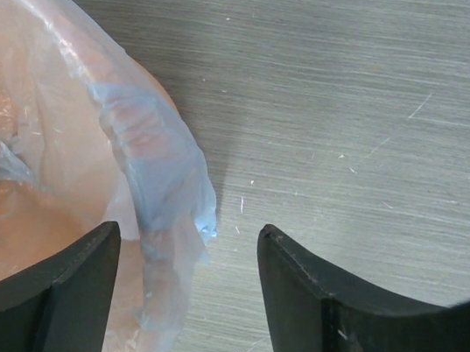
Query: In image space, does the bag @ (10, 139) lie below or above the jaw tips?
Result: Above.
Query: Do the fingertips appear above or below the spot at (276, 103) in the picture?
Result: Below.
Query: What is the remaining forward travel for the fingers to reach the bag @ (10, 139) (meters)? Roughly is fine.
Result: About 0.15 meters.
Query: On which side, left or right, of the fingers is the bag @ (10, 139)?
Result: left
